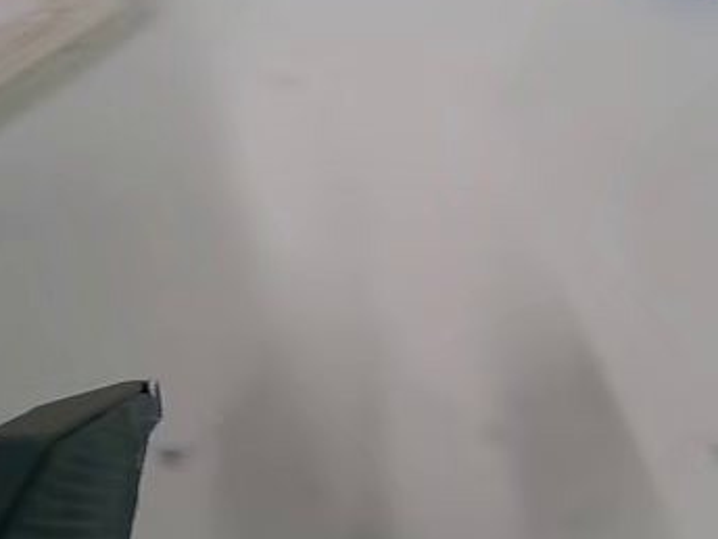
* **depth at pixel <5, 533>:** 6 centimeters
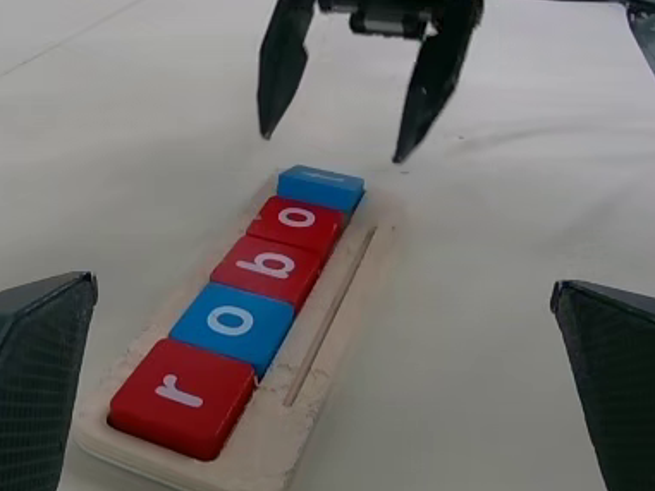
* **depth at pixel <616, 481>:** 9 centimeters
